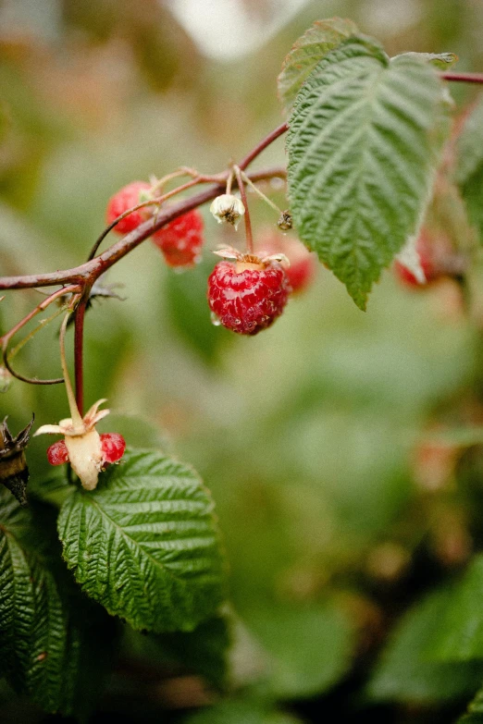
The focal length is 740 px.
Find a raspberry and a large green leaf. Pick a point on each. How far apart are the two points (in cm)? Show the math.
Raspberry: at (248, 293), depth ≈ 17.0 cm
Large green leaf: at (363, 158), depth ≈ 14.7 cm
Gap across the image ≈ 3.4 cm
Depth gap = 17.0 - 14.7 = 2.3 cm
Straight-line distance = √(gap across the image² + depth gap²) = √(3.4² + 2.3²) = 4.1 cm
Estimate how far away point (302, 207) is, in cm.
15.4
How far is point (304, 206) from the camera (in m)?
0.154
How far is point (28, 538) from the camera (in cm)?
18.3
